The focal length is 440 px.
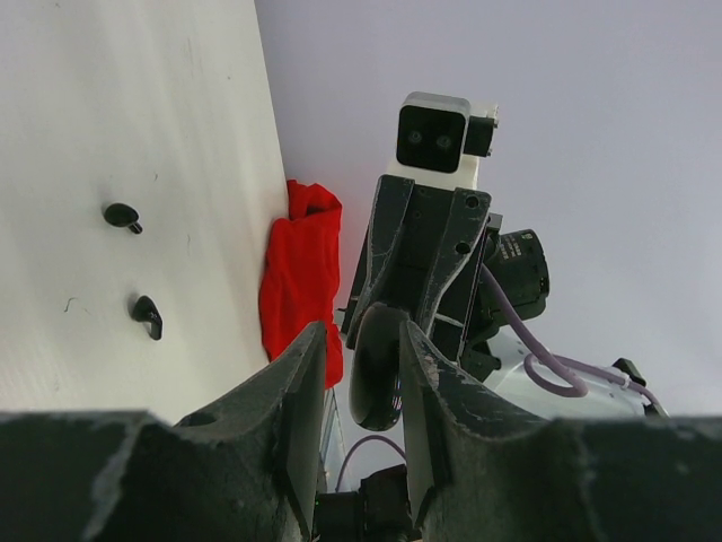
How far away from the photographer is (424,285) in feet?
0.708

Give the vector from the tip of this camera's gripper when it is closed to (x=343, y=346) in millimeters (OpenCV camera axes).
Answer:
(-34, 95, 514)

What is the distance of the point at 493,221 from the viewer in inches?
10.50

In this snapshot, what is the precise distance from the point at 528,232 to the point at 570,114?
46.6 centimetres

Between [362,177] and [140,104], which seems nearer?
[140,104]

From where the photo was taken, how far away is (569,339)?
2.644 ft

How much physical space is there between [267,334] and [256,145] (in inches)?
9.43

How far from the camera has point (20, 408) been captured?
17.8 centimetres

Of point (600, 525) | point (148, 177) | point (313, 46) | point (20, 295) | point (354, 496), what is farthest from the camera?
point (313, 46)

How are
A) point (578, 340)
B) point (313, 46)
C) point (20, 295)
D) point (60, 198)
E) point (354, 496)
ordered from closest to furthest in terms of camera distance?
point (20, 295) → point (60, 198) → point (354, 496) → point (313, 46) → point (578, 340)

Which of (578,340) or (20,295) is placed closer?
(20,295)

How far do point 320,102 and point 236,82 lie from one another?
0.759ft

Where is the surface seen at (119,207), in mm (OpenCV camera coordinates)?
(-140, -35, 246)

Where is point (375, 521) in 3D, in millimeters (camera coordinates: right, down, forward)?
(9, 299, 520)

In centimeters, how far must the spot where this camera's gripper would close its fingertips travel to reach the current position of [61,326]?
15.2

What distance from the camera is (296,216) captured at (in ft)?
2.187

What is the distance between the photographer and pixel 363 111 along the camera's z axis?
0.711 meters

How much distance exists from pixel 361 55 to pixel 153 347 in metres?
0.577

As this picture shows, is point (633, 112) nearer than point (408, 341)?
No

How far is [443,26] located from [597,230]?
0.420m

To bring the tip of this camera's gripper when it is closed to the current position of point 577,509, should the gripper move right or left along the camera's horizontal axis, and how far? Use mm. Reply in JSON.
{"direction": "right", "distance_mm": 18}

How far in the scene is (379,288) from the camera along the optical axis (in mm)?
209

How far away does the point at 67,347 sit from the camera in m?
0.206

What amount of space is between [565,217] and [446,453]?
76.4 centimetres

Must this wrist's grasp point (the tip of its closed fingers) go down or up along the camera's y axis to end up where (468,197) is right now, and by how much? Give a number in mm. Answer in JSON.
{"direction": "up", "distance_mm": 61}

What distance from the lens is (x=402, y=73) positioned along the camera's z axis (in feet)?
2.275

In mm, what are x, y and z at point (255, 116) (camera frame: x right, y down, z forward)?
(-144, -196, 561)
